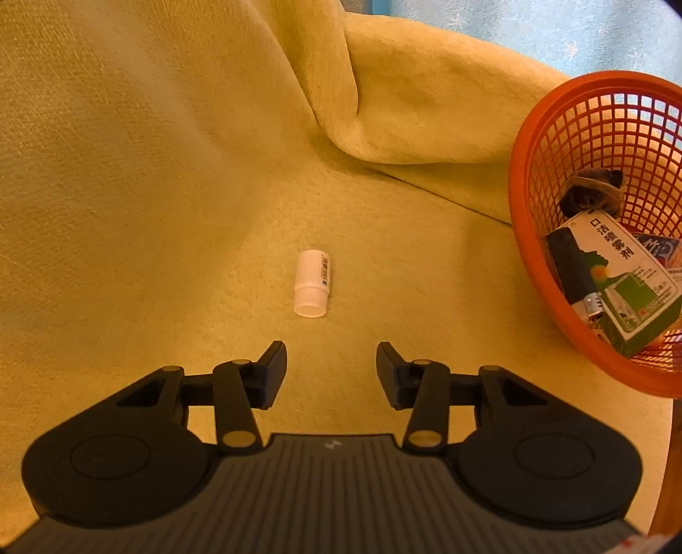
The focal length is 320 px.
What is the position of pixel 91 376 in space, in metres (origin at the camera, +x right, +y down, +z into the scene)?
(-0.137, 0.057, 0.136)

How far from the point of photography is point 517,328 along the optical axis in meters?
0.247

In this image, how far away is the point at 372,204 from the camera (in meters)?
0.312

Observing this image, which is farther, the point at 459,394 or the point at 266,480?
the point at 459,394

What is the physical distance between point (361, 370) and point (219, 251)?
140mm

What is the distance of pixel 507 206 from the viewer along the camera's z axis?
0.295 metres

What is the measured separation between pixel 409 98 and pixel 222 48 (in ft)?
0.577

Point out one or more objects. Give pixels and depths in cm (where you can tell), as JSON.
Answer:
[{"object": "orange mesh basket", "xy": [518, 222]}, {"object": "yellow-green blanket", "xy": [171, 171], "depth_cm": 16.4}, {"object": "small white bottle", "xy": [313, 284], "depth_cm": 23.4}, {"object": "green-and-white box", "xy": [631, 290]}]

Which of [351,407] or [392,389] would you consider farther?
[351,407]

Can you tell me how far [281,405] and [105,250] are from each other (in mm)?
151

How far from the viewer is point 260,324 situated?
236mm

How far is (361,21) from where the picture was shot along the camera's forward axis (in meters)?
0.227

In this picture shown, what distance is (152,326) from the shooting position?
0.606 ft

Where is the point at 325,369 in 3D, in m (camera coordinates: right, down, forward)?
(-0.008, 0.068, 0.226)

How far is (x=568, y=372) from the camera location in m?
0.225

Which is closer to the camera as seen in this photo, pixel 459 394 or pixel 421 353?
pixel 459 394

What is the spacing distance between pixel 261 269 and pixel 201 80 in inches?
6.12

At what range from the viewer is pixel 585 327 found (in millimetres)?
121
